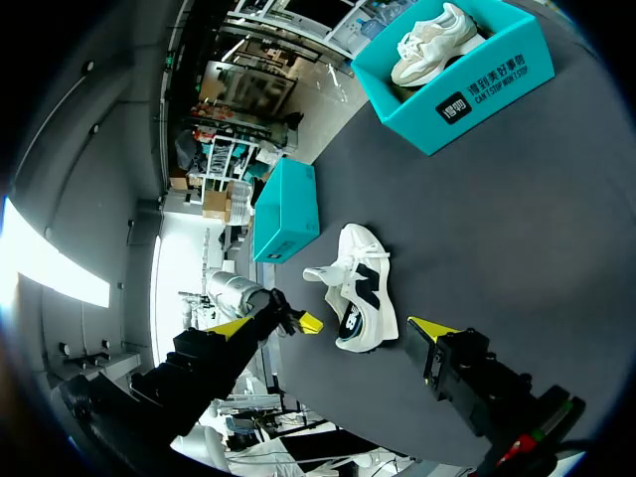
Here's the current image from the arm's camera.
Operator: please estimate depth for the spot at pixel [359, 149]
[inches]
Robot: ~22.0 inches
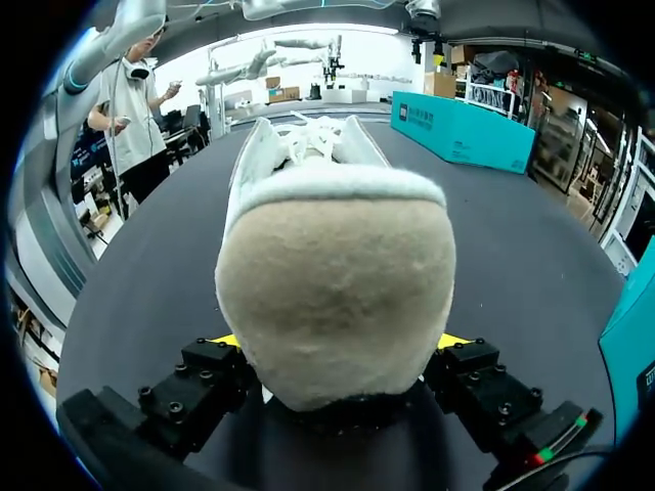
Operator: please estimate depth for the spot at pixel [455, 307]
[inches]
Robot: ~5.7 inches
